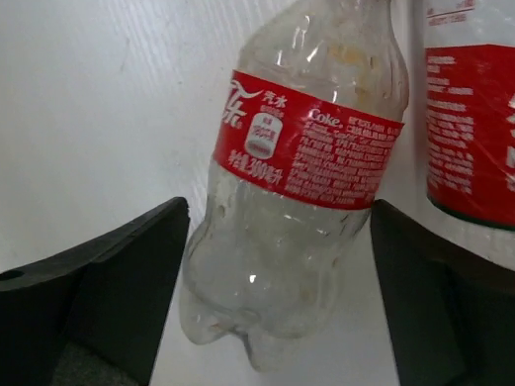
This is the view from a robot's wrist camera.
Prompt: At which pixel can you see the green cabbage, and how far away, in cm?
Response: no green cabbage in this image

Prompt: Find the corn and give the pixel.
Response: not in this picture

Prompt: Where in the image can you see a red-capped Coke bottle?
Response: (299,190)

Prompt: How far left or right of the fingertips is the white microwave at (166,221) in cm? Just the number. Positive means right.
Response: not found

